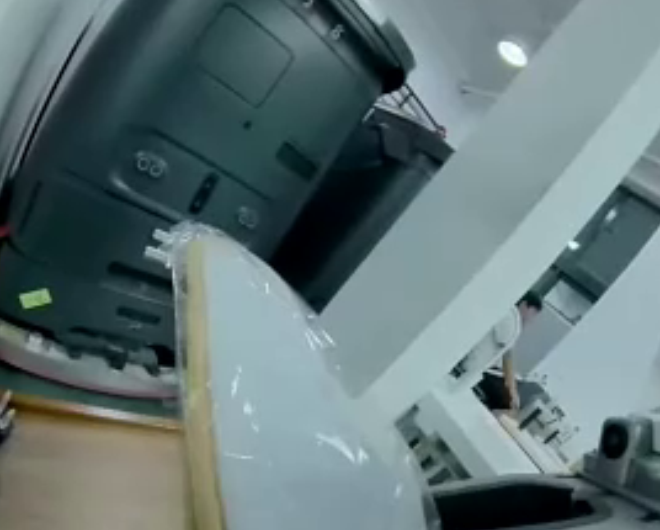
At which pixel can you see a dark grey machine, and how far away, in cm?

(208, 87), 62 centimetres

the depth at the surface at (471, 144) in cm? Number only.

79

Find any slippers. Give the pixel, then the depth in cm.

Not in the image

